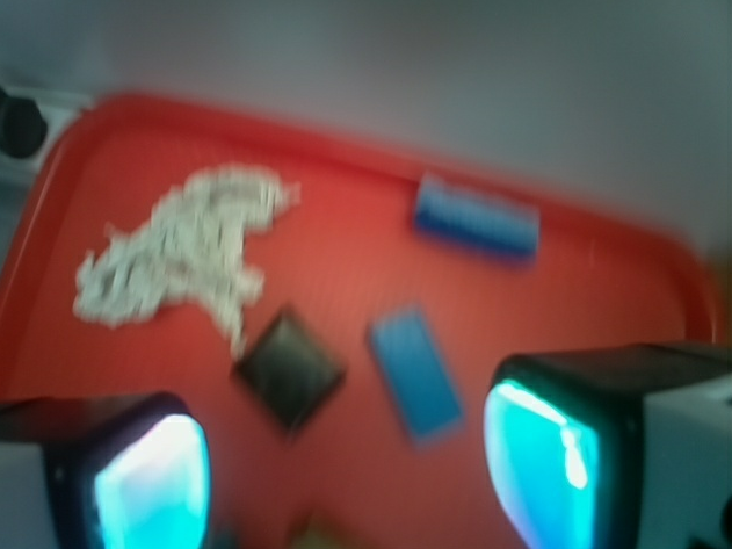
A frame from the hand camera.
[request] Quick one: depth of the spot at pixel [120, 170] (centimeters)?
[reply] About 22.2 centimeters.
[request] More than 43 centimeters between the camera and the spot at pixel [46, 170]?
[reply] No
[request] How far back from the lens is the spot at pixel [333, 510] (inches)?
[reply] Estimated at 7.7 inches.
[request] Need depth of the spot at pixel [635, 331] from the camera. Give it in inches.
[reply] Approximately 8.7 inches.
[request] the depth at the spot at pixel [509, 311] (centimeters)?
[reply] I'd say 21.8 centimeters.
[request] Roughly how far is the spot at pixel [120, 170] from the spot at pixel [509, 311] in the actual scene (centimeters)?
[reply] About 24.7 centimeters, straight-line.
